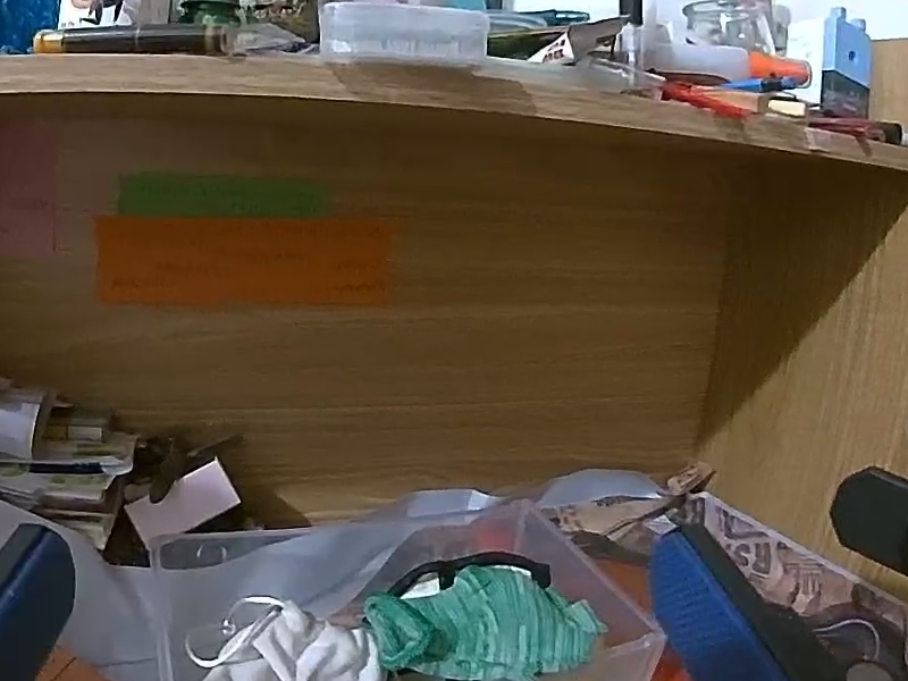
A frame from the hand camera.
Would turning the camera right swing it away from or toward the orange note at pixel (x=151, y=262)? Answer in JSON.
Answer:
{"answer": "away from"}
If you ran np.fliplr on the photo, which side would the orange note appear on, left or right? Answer in JSON.
Answer:
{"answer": "right"}
To slide the white cloth at pixel (x=291, y=662) toward the centre of the photo, which side of it should you push on, left or right? Answer in JSON.
Answer:
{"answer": "left"}
